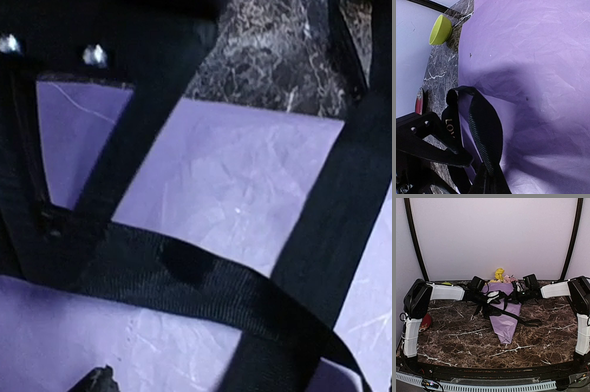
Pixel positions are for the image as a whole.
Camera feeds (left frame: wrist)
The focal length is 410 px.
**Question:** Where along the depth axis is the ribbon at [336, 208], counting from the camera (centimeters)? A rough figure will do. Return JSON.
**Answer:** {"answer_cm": 14}

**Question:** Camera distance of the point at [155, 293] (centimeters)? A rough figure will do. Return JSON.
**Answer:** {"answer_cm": 12}

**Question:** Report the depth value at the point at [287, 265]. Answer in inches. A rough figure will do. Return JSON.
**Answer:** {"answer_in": 5}

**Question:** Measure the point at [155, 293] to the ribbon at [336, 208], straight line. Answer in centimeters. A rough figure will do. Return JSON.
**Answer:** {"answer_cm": 7}

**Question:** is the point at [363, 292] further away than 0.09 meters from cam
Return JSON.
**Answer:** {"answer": true}

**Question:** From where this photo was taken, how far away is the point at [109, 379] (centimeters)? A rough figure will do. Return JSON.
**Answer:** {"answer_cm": 9}

